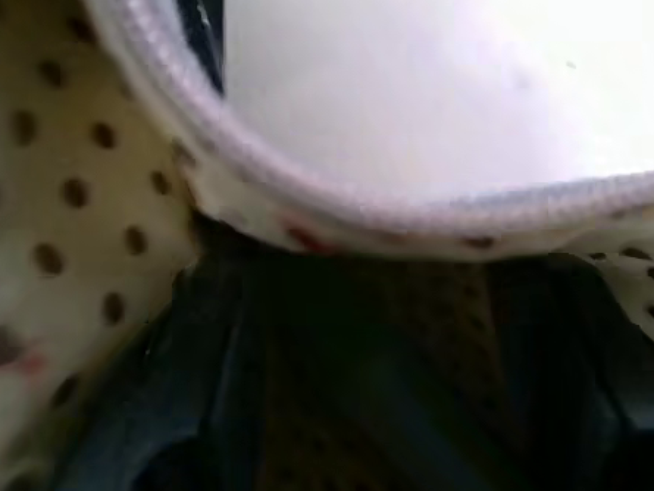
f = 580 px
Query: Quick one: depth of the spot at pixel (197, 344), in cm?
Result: Estimated at 6.7 cm.
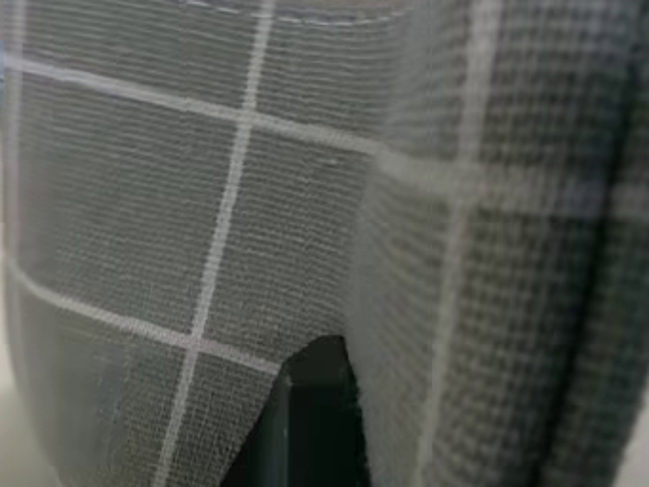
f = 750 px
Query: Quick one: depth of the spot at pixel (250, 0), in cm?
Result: Estimated at 9.7 cm.
